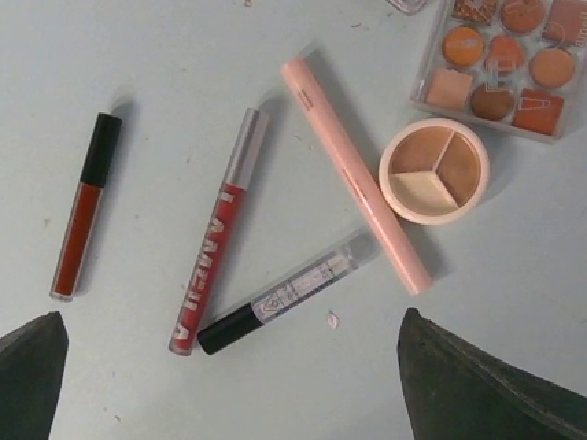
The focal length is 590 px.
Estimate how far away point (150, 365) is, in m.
0.329
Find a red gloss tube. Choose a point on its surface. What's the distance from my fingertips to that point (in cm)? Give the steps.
Where the fingertips would meet: at (228, 328), depth ≈ 14.9 cm
Red gloss tube: at (236, 181), depth ≈ 29.9 cm
Ahead = object depth - fingertip depth = 29.9 - 14.9 = 15.0 cm
Right of the fingertips ≈ 0.2 cm
Down from the fingertips ≈ -5.7 cm
Total distance = sqrt(ahead^2 + right^2 + down^2) = sqrt(15.0^2 + 0.2^2 + (-5.7)^2) = 16.0 cm
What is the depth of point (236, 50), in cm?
30.5
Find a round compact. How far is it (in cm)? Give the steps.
Pixel: (434, 163)
Edges: (395, 211), (472, 133)
Apparent size = sqrt((472 - 395)^2 + (211 - 133)^2) = 110 px
Actual size ≈ 4.9 cm
Distance = focal length * actual size / apparent size = 590 * 4.9 / 110 = 26.3 cm
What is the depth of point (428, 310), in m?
0.294
